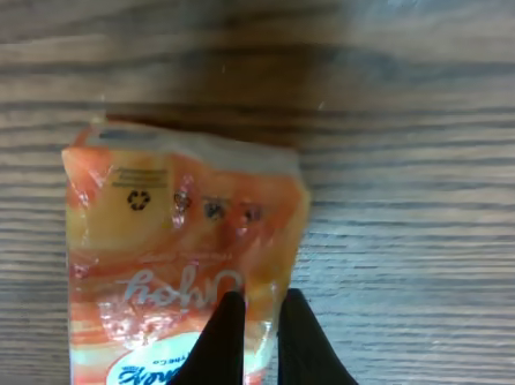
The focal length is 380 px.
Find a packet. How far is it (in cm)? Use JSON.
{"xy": [188, 201], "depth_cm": 9.1}
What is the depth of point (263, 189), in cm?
9.2
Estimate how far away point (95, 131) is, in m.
0.096
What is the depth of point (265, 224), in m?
0.094
